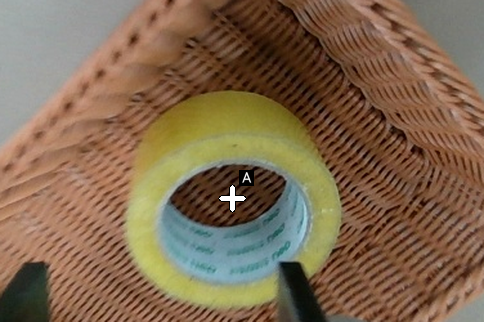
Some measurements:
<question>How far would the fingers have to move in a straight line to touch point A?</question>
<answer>~152 mm.</answer>
